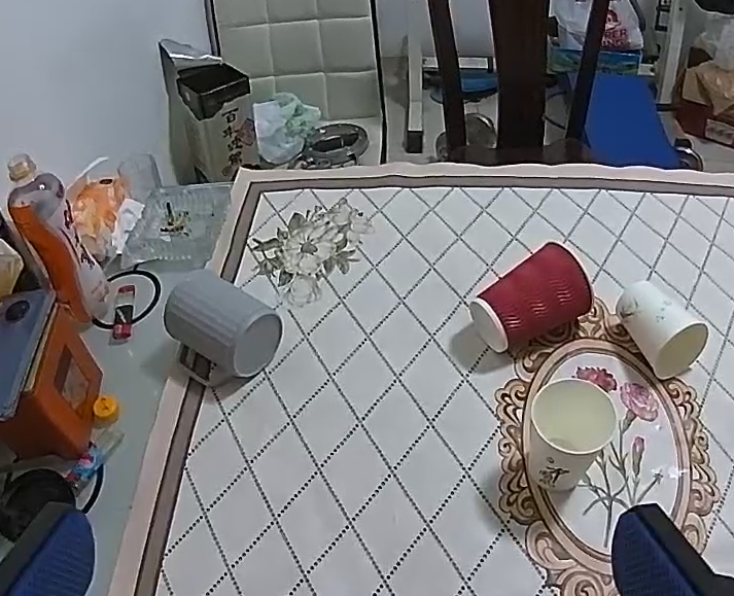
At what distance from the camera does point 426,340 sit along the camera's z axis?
0.666 m

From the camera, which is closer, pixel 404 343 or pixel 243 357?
pixel 243 357

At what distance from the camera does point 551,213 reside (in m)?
0.793

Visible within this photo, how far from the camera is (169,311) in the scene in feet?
2.067

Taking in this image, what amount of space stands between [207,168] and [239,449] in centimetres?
85.7

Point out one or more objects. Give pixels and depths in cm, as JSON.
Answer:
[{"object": "red ribbed cup", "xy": [535, 300], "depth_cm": 60.9}, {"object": "bottle", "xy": [50, 236], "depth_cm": 62.6}, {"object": "grey ribbed mug", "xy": [223, 330], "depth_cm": 60.1}, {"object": "orange box", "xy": [39, 392], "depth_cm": 52.1}, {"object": "quilted tablecloth", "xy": [344, 551], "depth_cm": 51.0}, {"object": "dark wooden chair", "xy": [519, 35], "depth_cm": 130.1}]

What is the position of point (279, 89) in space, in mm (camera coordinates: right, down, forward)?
(-219, -531, 1532)

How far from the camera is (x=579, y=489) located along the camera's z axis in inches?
20.84

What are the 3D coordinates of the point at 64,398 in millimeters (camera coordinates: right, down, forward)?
(-298, 98, 566)

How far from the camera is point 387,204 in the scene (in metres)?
0.828

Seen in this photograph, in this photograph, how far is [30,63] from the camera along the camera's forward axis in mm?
743

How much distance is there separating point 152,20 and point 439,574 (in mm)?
1119

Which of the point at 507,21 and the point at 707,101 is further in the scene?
the point at 707,101

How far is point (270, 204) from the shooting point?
2.786 feet

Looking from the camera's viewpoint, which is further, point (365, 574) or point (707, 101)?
point (707, 101)

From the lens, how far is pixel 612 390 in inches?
23.60

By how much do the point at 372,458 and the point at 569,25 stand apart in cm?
198.8

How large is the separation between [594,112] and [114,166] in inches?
59.13
